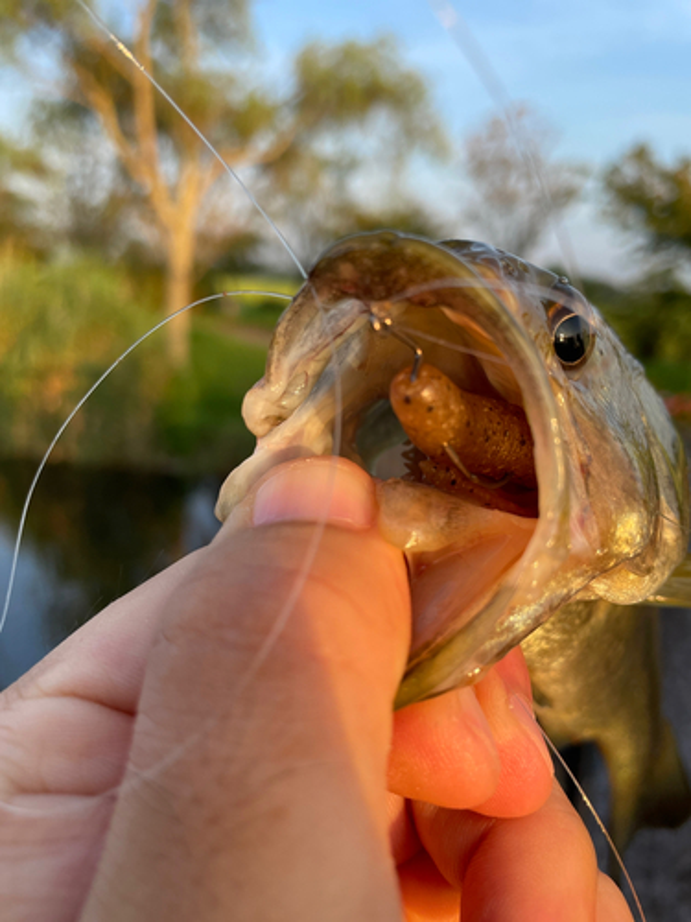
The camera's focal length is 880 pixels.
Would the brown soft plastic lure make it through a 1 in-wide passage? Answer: Yes
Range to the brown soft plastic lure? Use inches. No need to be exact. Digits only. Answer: 4
